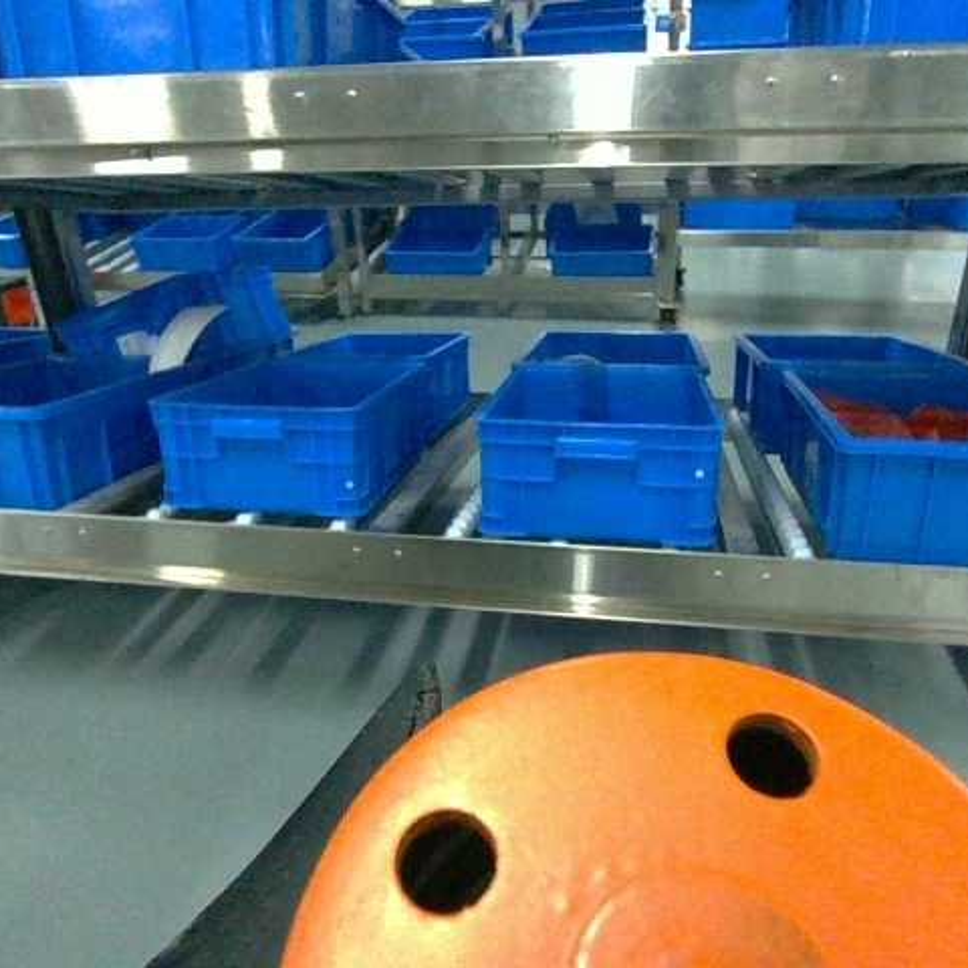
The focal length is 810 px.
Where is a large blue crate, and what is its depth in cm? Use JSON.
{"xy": [287, 434], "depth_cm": 116.2}
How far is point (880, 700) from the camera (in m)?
1.318
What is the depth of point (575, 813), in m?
0.075
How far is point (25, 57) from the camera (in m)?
0.896
